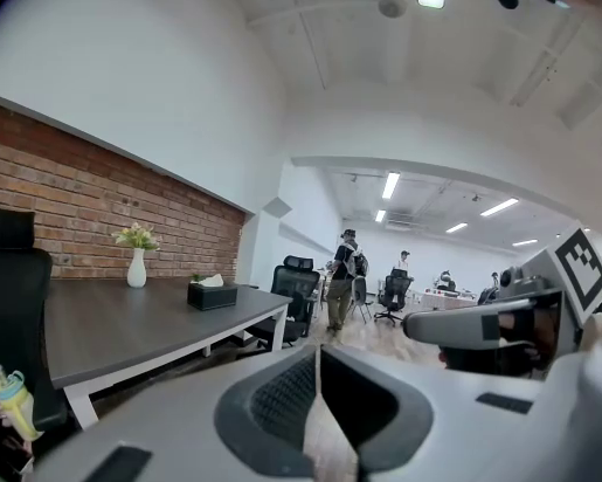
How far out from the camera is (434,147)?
4.549 feet

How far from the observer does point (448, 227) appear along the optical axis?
14.617 feet

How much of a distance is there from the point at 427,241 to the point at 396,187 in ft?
7.370

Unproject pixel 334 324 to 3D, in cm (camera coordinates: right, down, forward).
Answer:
(53.8, 134.6, 258.9)

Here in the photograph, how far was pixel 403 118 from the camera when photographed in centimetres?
152.9

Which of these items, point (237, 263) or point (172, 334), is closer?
point (172, 334)

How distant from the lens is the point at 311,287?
174.9 centimetres

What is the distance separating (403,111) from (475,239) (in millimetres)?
5323

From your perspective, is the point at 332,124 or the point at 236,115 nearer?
the point at 236,115

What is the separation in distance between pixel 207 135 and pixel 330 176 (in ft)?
10.575

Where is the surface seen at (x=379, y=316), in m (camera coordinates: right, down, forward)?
(1.701, 1.626, 3.369)

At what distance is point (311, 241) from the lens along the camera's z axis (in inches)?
144.98

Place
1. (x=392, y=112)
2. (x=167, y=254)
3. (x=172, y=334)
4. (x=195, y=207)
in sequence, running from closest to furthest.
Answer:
(x=172, y=334) → (x=167, y=254) → (x=195, y=207) → (x=392, y=112)

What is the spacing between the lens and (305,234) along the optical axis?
3185 millimetres

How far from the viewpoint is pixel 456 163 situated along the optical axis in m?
1.295

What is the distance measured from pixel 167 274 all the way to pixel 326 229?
3881 millimetres

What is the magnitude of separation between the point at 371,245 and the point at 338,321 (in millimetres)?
3334

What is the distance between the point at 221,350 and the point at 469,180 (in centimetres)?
306.0

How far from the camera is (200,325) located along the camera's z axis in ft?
1.721

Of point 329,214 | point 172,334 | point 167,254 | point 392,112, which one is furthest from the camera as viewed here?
point 329,214

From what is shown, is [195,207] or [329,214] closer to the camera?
[195,207]

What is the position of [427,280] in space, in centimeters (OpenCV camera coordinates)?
(386.0, 112.8, 451.8)

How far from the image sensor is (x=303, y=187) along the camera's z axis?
2878 millimetres
